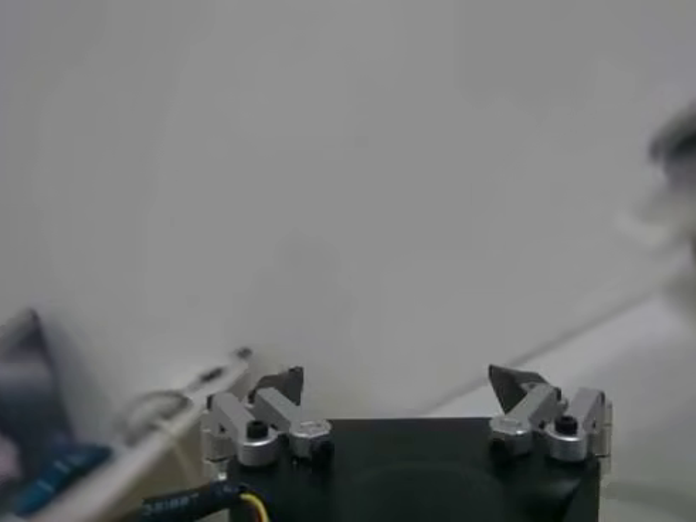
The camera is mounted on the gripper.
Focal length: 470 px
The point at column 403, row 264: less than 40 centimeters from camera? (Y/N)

N

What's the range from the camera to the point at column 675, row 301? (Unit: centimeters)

28.8 centimeters from the camera.

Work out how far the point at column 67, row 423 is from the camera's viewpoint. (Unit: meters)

It's 0.778 meters away.

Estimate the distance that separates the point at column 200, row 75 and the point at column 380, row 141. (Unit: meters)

Straight line: 0.272 meters.

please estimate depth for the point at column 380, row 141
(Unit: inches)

24.8 inches or so.

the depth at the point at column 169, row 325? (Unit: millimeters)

That's 751 millimeters.

